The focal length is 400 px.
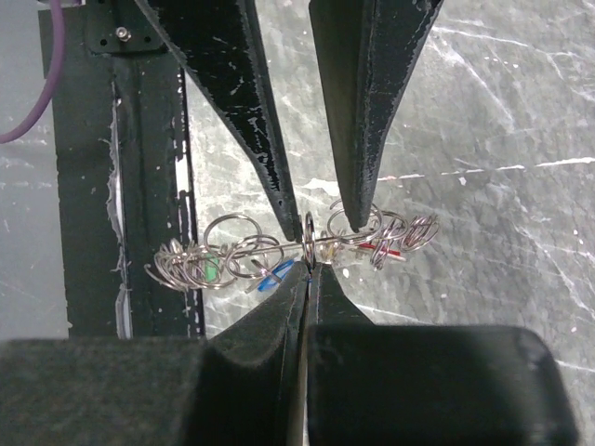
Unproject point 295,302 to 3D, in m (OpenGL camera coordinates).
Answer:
(0.000, -0.020, -0.101)

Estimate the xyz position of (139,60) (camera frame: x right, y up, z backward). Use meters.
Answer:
(-0.148, 0.153, -0.390)

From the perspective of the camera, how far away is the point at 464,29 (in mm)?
383

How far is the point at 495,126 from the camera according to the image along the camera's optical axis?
37.7 centimetres

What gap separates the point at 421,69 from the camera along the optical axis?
0.383 m

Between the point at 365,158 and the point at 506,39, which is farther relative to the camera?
the point at 506,39

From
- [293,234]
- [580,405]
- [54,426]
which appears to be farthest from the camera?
[580,405]

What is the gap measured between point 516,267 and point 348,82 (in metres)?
0.342

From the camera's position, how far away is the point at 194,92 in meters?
0.389

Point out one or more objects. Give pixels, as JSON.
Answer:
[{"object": "keyring", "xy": [238, 248]}]

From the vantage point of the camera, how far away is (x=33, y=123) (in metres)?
0.365

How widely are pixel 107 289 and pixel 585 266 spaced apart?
1.477 ft

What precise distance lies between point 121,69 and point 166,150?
3.45 inches

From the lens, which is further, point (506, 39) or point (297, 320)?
point (506, 39)

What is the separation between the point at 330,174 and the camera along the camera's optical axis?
1.248 ft

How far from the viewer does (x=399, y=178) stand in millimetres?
378

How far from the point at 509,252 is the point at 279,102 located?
10.35 inches

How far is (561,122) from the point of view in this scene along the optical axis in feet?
1.231
